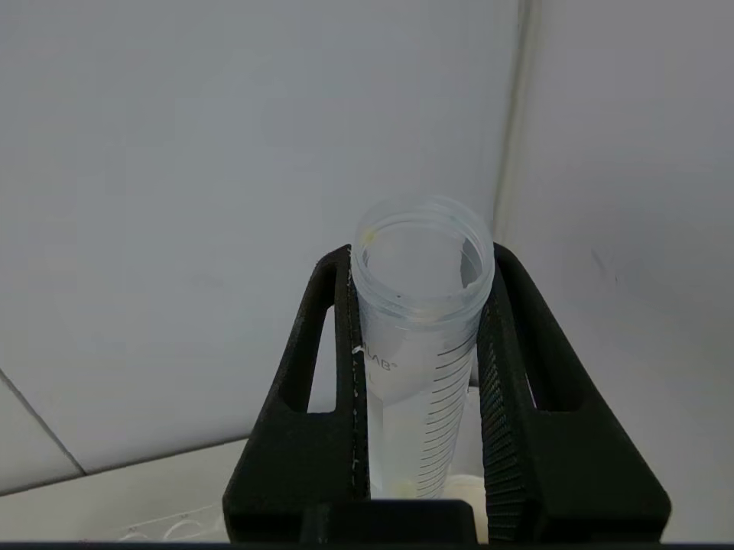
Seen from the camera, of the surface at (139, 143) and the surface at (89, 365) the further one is the surface at (89, 365).
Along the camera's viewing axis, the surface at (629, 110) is 256mm out.
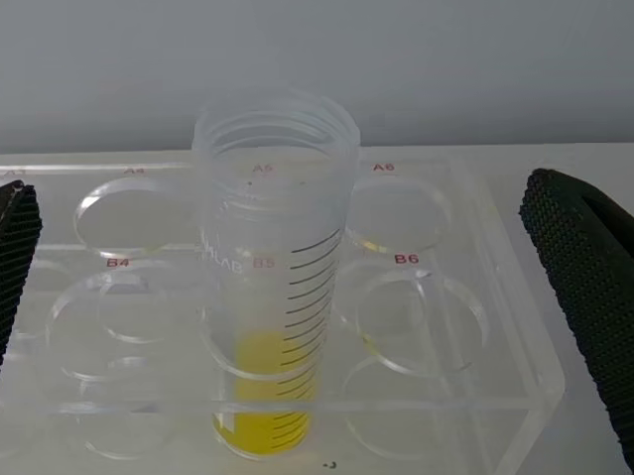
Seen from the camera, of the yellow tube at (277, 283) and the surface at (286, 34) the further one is the surface at (286, 34).
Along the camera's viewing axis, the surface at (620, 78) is 326mm out.
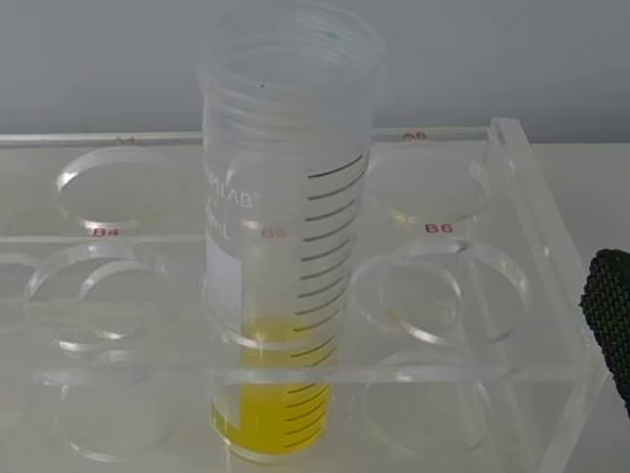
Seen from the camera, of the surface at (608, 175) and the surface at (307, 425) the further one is the surface at (608, 175).
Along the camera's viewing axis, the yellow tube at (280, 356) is 157mm out.
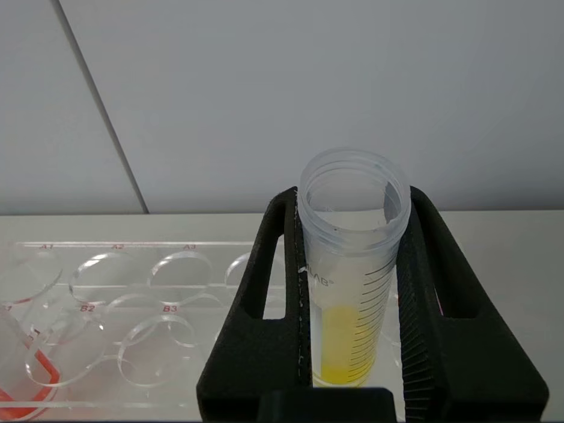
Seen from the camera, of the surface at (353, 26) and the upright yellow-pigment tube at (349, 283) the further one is the surface at (353, 26).
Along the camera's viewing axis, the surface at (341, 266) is 115mm out.
